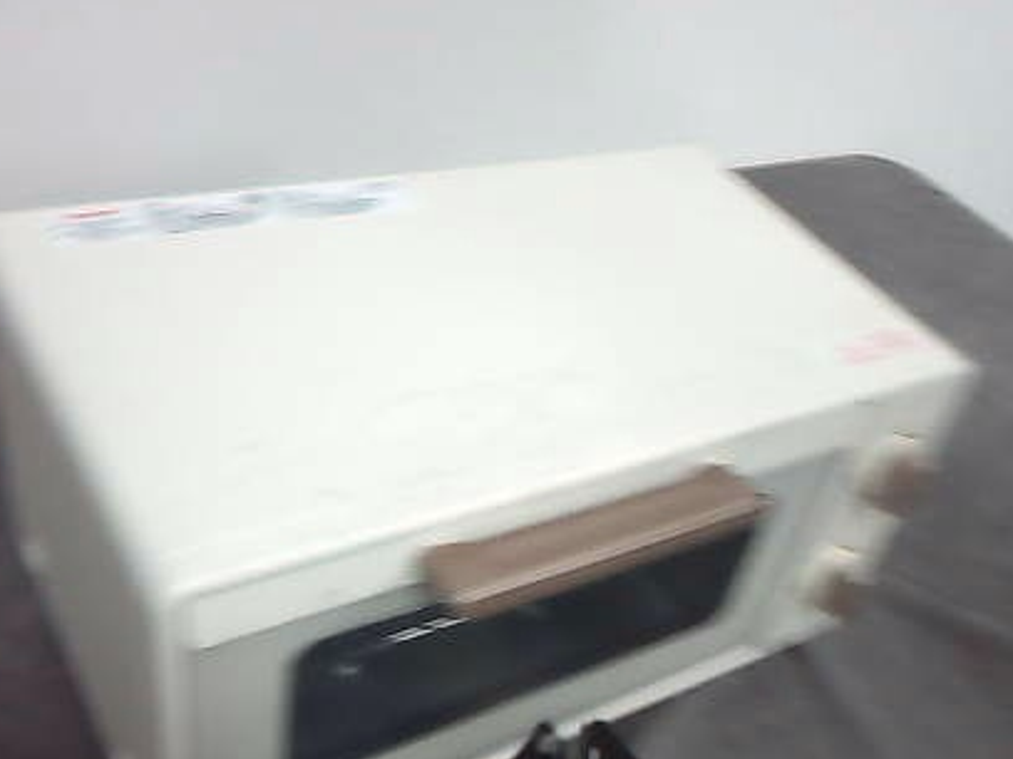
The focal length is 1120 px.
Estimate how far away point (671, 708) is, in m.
0.584
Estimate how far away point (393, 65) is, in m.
0.797
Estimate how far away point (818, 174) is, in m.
1.115
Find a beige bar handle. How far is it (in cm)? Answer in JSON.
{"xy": [492, 574], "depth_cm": 35.6}
